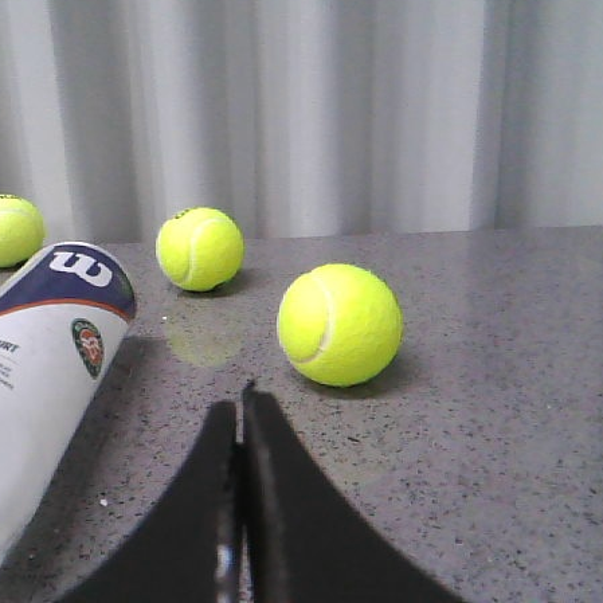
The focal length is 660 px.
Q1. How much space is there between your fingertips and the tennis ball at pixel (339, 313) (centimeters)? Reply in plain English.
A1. The gap between the jaw tips and the tennis ball at pixel (339, 313) is about 22 cm.

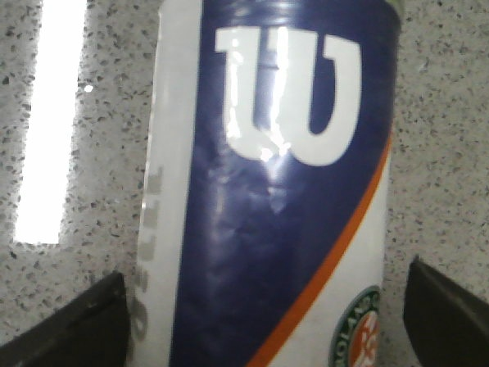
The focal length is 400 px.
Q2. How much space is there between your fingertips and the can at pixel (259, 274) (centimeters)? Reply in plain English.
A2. The gap between the jaw tips and the can at pixel (259, 274) is about 4 cm.

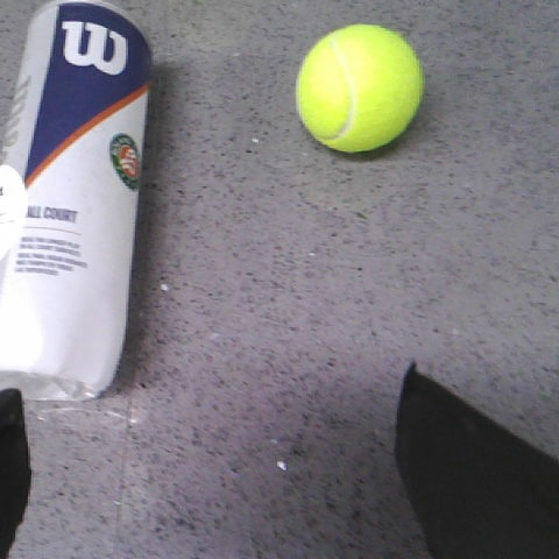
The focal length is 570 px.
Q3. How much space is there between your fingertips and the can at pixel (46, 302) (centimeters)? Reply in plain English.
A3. The gap between the jaw tips and the can at pixel (46, 302) is about 15 cm.

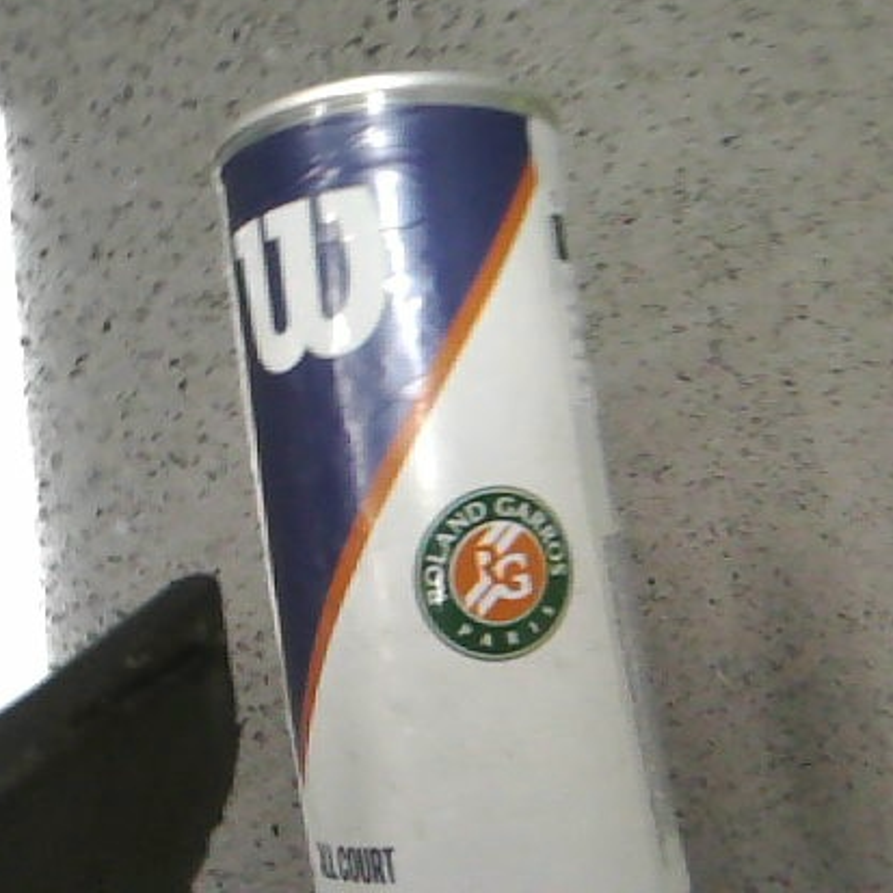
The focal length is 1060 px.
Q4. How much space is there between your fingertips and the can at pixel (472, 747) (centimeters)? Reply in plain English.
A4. The gap between the jaw tips and the can at pixel (472, 747) is about 8 cm.

